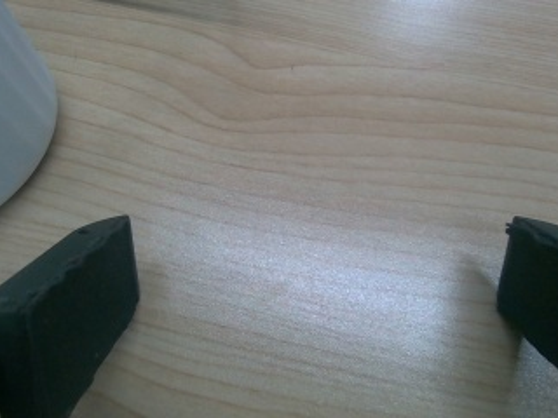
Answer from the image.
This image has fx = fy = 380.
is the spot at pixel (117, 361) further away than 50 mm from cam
yes
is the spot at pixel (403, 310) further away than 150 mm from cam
no
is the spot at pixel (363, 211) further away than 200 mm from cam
no
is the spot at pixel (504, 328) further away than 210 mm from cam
no
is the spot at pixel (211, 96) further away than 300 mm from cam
no
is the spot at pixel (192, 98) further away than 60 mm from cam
yes
